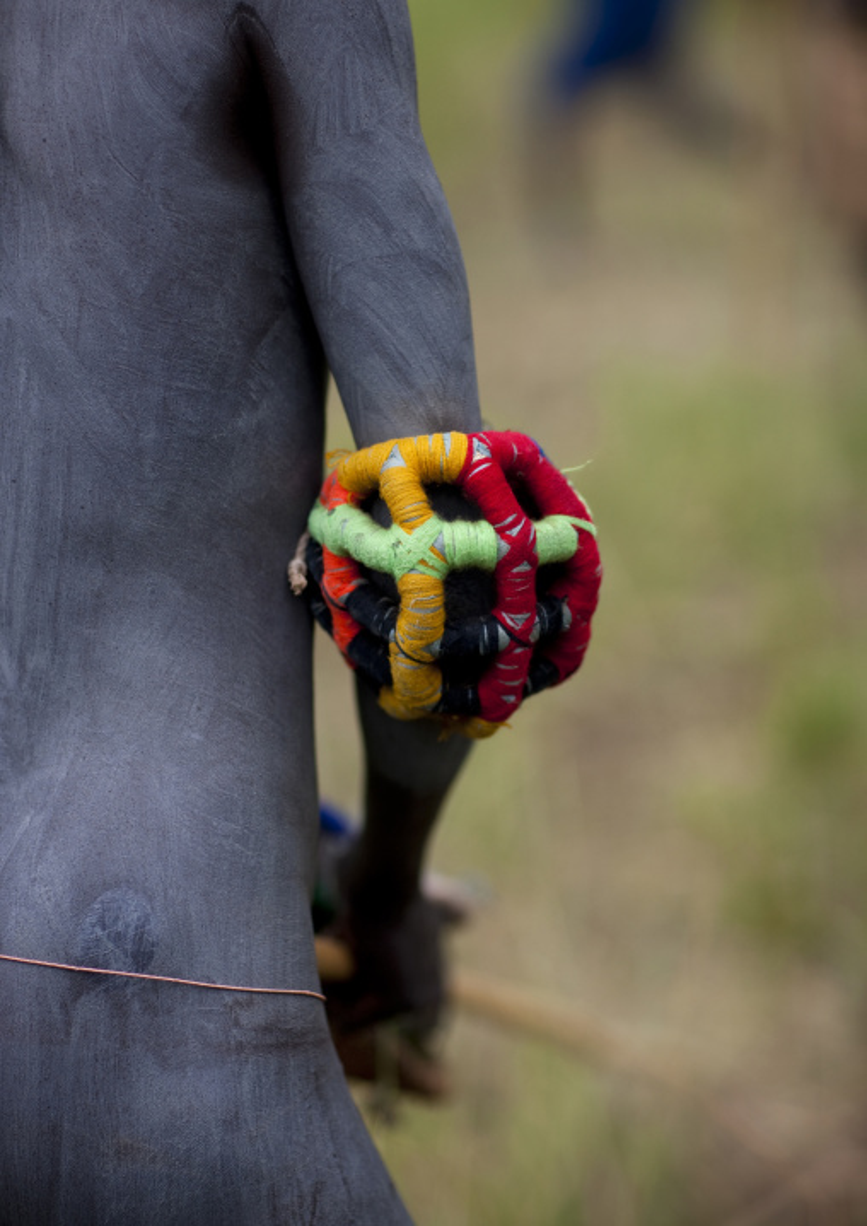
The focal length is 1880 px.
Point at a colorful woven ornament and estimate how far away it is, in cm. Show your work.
Position in the image: (430, 560)
Endpoints: (352, 455), (546, 687)
Span in the image = √((546 - 352)² + (687 - 455)²) = 302 px
True span ≈ 15.0 cm
Distance = focal length × true span / span in the image = 1880 × 15.0 / 302 = 93.4 cm
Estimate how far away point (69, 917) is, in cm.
91.2
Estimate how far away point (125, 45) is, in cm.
93.4
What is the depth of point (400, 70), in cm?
94.4
